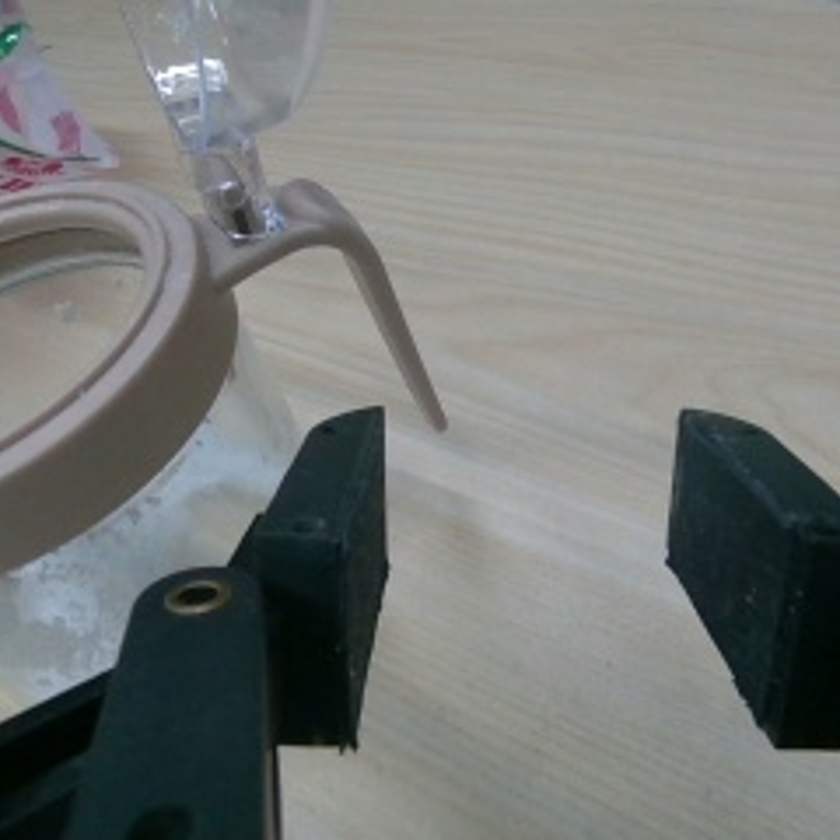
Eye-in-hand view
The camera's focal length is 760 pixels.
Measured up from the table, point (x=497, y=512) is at 0.0 centimeters.
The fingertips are 6.9 centimeters off the table.
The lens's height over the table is 15.8 centimeters.
